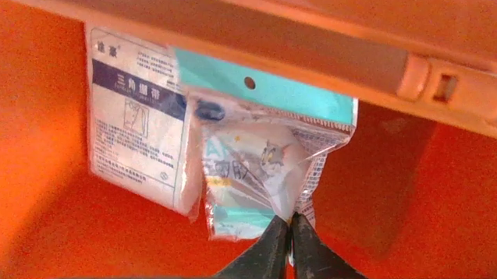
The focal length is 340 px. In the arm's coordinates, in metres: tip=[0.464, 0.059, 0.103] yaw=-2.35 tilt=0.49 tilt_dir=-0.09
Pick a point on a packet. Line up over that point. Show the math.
Packet: pixel (144, 157)
Where the gripper would land: (330, 152)
Error right in the image: about -0.090 m
Error up in the image: about 0.009 m
Image right, in the arm's axes = (cos(yaw), sin(yaw)) = (cos(-2.35), sin(-2.35)) = (-0.703, -0.711)
Image up, in the arm's axes = (-sin(yaw), cos(yaw)) = (0.711, -0.703)
Move = error right * image right + error up * image up = -0.090 * (-0.703, -0.711) + 0.009 * (0.711, -0.703) = (0.070, 0.058) m
Target = tip + move = (0.464, 0.059) + (0.070, 0.058) = (0.534, 0.117) m
Distance to move = sqrt(0.070^2 + 0.058^2) = 0.091 m
Already lined up (within 0.02 m)? 0.091 >= 0.02, so no
